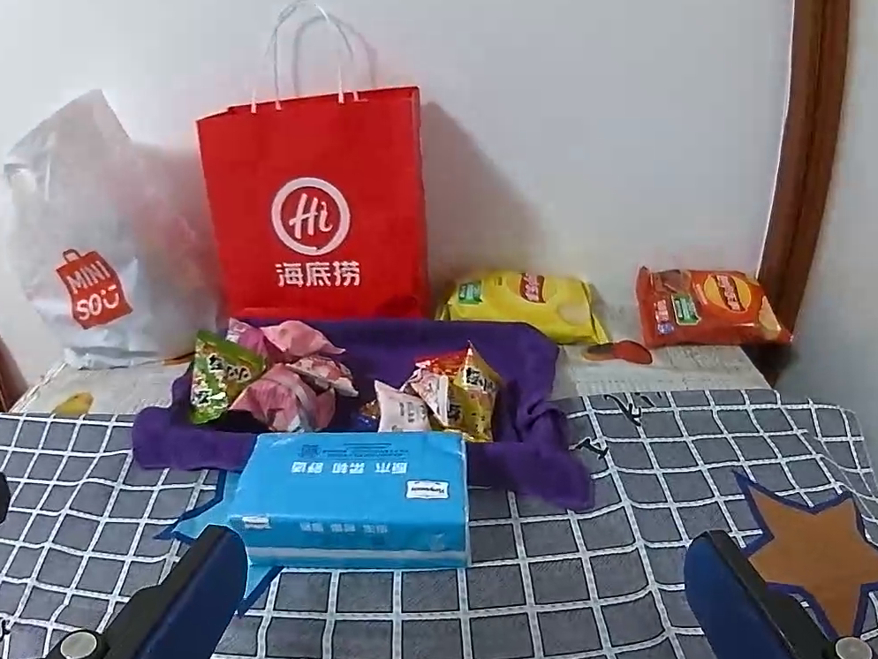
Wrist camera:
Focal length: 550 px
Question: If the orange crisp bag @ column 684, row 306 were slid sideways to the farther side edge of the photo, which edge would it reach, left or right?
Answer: Left.

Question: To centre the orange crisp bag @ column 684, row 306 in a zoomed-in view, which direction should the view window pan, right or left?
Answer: Right.

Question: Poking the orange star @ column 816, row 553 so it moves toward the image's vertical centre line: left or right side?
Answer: Right.

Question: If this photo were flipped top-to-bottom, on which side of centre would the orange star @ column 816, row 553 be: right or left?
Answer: Right.

